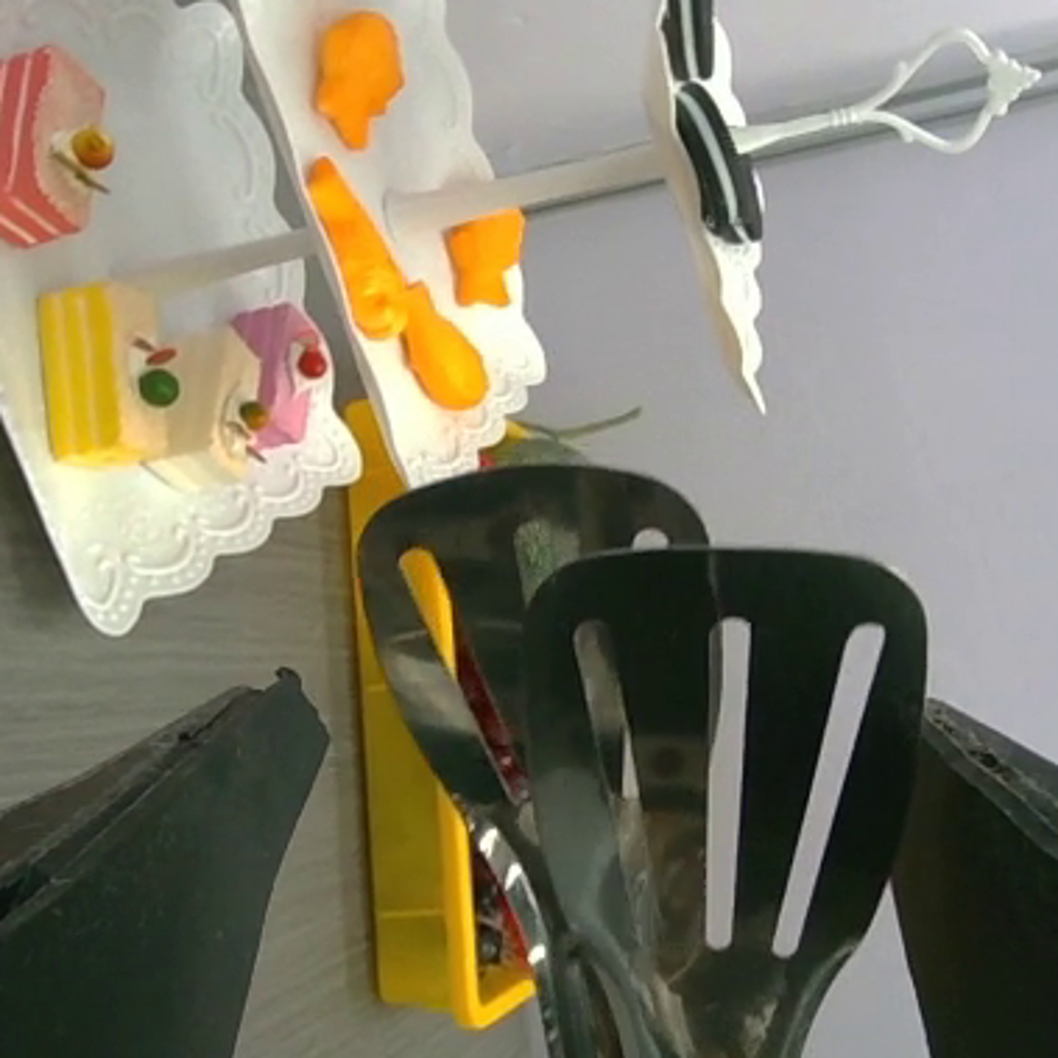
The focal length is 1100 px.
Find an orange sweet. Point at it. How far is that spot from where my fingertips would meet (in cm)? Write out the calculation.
Where the fingertips would meet: at (587, 718), depth ~ 14.9 cm
Orange sweet: at (358, 48), depth ~ 39.3 cm
Forward = object depth - fingertip depth = 39.3 - 14.9 = 24.4 cm
Right of the fingertips ~ -8.8 cm
Down from the fingertips ~ -21.1 cm
Total distance = sqrt(forward**2 + right**2 + down**2) = sqrt(24.4**2 + (-8.8)**2 + (-21.1)**2) = 33.4 cm
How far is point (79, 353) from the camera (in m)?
0.41
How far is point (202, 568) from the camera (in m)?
0.47
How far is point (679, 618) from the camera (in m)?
0.12
